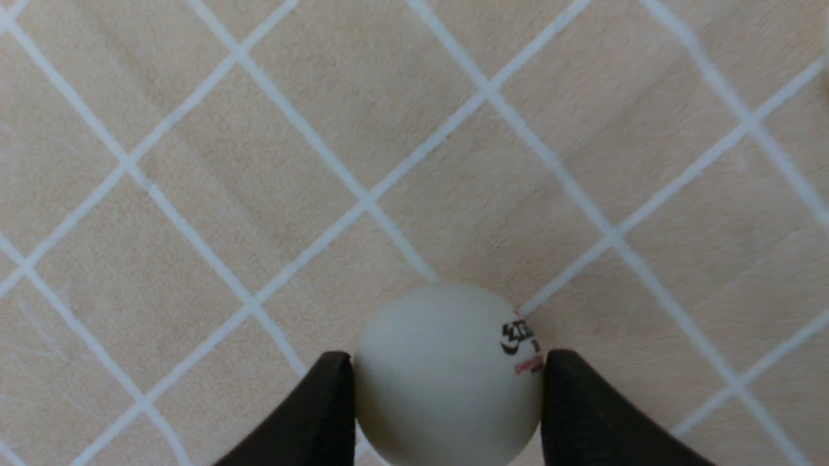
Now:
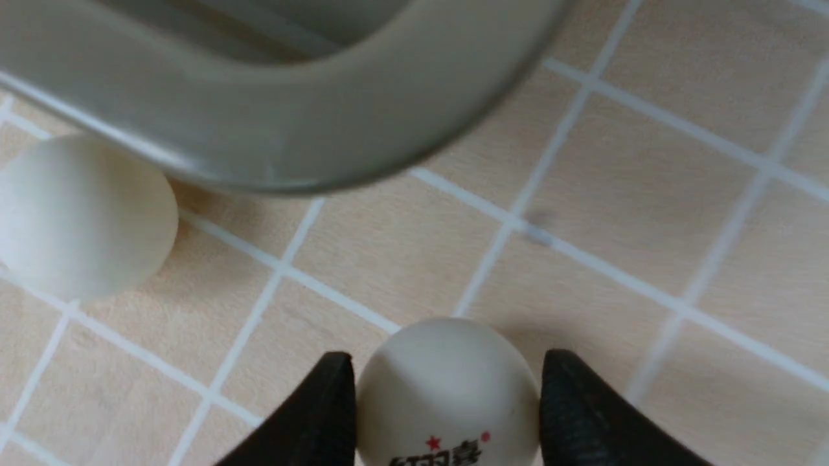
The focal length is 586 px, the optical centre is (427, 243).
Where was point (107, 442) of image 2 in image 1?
[726, 283]
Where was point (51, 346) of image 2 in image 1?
[700, 157]
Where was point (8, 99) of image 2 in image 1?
out of view
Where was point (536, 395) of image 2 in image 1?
on the gripper
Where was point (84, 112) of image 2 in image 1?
out of view
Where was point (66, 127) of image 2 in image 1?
out of view
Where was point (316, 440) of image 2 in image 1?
on the gripper
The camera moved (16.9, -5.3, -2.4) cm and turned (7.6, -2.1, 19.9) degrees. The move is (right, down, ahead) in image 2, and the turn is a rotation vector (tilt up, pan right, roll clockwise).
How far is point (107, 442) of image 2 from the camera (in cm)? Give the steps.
In image 1: (726, 283)
Lens distortion: small
Without the rotation = (726, 283) rotated by (-7.6, 2.1, -19.9) degrees = (764, 251)
Disparity in x = 764 - 107 = 657 px
Pixels from centre = 764 - 427 = 337 px
Depth = (focal length × move right - pixels from centre × move ahead) / disparity = (586 × 16.9 - 337 × (-2.4)) / 657 = (9903.4 - (-808.8)) / 657 = 10712.2 / 657 = 16.3 cm
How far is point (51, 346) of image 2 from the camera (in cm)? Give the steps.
In image 1: (700, 157)
Lens distortion: small
Without the rotation = (700, 157) rotated by (-7.6, 2.1, -19.9) degrees = (688, 142)
Disparity in x = 688 - 51 = 637 px
Pixels from centre = 688 - 427 = 261 px
Depth = (focal length × move right - pixels from centre × move ahead) / disparity = (586 × 16.9 - 261 × (-2.4)) / 637 = (9903.4 - (-626.4)) / 637 = 10529.8 / 637 = 16.5 cm
